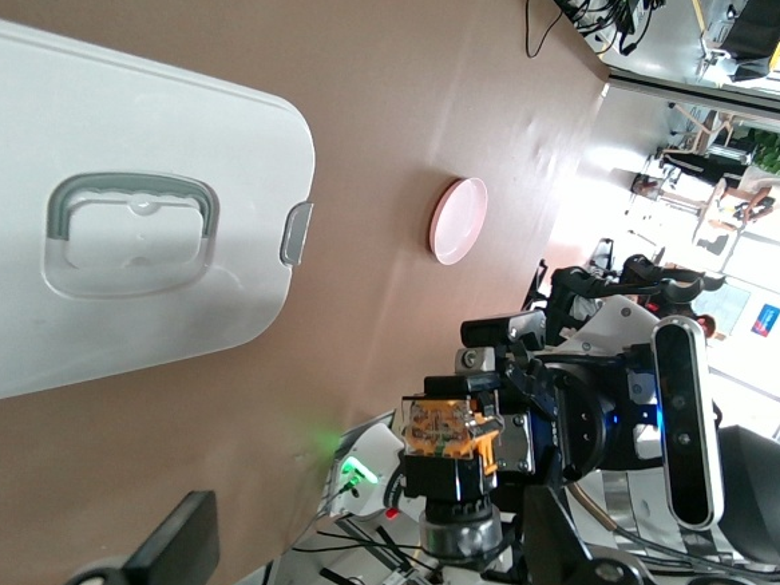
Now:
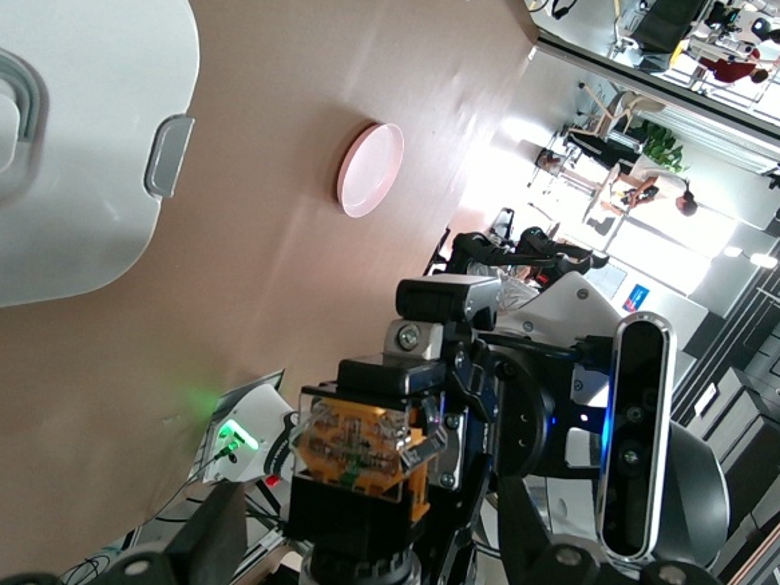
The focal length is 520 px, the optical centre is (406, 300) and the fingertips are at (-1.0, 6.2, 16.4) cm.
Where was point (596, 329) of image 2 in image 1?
[639, 339]
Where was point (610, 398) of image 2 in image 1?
[657, 392]
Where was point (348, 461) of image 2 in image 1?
[437, 438]
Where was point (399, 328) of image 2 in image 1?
[463, 353]
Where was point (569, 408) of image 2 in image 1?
[630, 408]
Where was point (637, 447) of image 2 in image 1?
[689, 431]
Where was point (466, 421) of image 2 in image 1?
[529, 419]
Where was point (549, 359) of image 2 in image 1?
[603, 368]
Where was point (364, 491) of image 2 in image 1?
[449, 456]
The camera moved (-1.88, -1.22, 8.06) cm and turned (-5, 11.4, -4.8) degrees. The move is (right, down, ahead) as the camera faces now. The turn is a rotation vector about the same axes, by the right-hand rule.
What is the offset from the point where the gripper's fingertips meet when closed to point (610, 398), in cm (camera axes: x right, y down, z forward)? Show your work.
Same point in image 1: (657, 392)
Lens distortion: small
Corrected for the turn = (657, 392) rotated by (5, -11.4, 4.8) degrees = (531, 356)
Parallax in x = 531 - 610 = -79 px
Pixels from centre = 531 - 406 = 125 px
Depth = (focal length · move right - pixels from centre · move ahead) / parallax = (520 · (-1.88) - 125 · 8.06) / (-79) = (-977.6 - 1007.5) / (-79) = -1985.1 / (-79) = 25.1 cm
Right of the camera = (x - centre x) · depth / focal length = (610 - 406) · 25.1 / 520 = 9.8 cm
Down from the camera = (y - centre y) · depth / focal length = (398 - 300) · 25.1 / 520 = 4.7 cm
From the fingertips = (right, down, depth) - fingertips = (9.8, 4.7, 25.1) - (-1.0, 6.2, 16.4) = (10.8, -1.5, 8.7) cm
Between the fingers? no
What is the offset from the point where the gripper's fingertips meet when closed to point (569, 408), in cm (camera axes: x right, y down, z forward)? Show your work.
Same point in image 1: (630, 408)
Lens distortion: small
Corrected for the turn = (630, 408) rotated by (5, -11.4, 4.8) degrees = (506, 369)
Parallax in x = 506 - 569 = -63 px
Pixels from centre = 506 - 406 = 100 px
Depth = (focal length · move right - pixels from centre · move ahead) / parallax = (520 · (-1.88) - 100 · 8.06) / (-63) = (-977.6 - 806) / (-63) = -1783.6 / (-63) = 28.3 cm
Right of the camera = (x - centre x) · depth / focal length = (569 - 406) · 28.3 / 520 = 8.9 cm
Down from the camera = (y - centre y) · depth / focal length = (408 - 300) · 28.3 / 520 = 5.9 cm
From the fingertips = (right, down, depth) - fingertips = (8.9, 5.9, 28.3) - (-1.0, 6.2, 16.4) = (9.9, -0.3, 11.9) cm
Between the fingers? no
